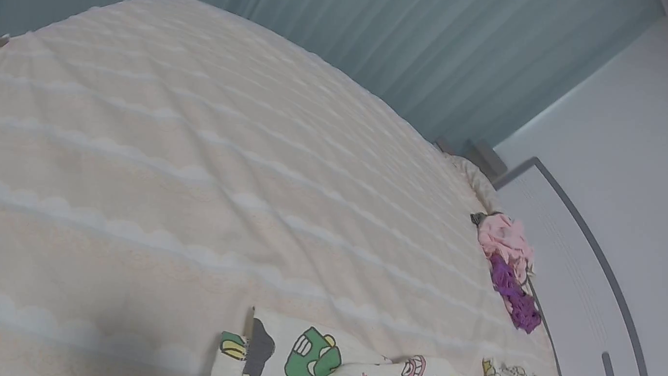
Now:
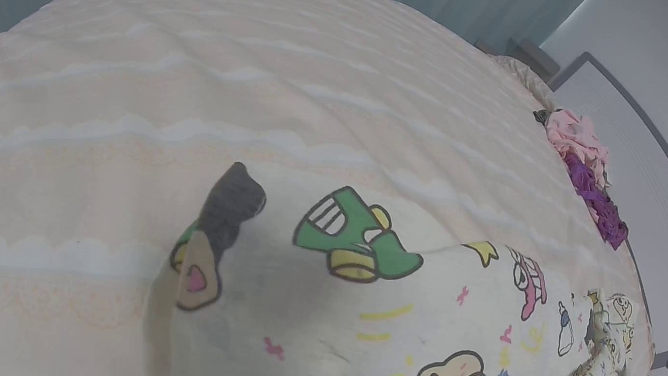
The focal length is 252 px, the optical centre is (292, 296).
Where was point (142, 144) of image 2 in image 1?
[172, 261]
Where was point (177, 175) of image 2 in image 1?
[199, 296]
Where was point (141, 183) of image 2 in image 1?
[174, 298]
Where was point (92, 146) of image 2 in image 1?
[132, 250]
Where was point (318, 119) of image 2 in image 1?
[293, 254]
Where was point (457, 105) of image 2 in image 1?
[399, 226]
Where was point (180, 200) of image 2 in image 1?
[201, 317]
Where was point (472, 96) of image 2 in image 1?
[415, 212]
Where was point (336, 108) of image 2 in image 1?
[307, 242]
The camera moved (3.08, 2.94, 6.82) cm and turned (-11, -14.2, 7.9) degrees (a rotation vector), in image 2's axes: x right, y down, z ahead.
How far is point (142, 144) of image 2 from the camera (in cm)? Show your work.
Match in image 1: (172, 261)
Lens distortion: too large to triangulate
Depth ≈ 10.4 cm
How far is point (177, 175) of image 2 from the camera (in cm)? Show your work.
Match in image 1: (199, 296)
Lens distortion: too large to triangulate
Depth ≈ 10.4 cm
